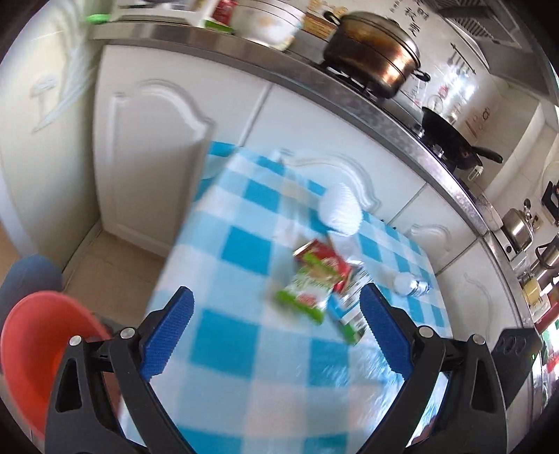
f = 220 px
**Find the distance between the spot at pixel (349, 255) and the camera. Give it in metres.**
0.317m

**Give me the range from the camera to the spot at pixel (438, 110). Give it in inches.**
26.9in

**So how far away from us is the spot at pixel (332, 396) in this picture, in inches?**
6.4in

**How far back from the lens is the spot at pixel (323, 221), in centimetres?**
33.1cm

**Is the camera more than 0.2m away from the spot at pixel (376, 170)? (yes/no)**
yes

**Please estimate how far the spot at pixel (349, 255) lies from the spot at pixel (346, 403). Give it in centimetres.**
21.6cm

